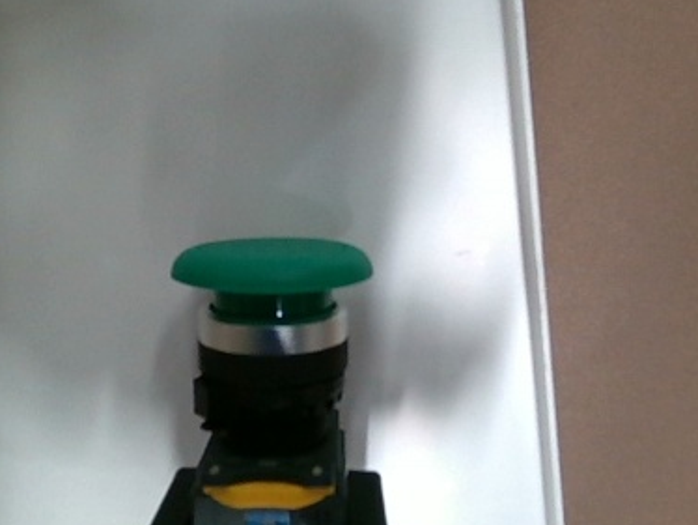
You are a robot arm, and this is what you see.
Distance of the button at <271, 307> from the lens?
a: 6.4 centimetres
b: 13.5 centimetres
b
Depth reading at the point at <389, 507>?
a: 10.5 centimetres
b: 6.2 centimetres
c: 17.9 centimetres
c
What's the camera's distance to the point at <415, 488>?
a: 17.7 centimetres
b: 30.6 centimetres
a
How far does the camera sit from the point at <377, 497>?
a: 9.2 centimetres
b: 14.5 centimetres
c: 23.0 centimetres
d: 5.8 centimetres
b
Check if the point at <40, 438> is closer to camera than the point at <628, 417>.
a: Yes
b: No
a
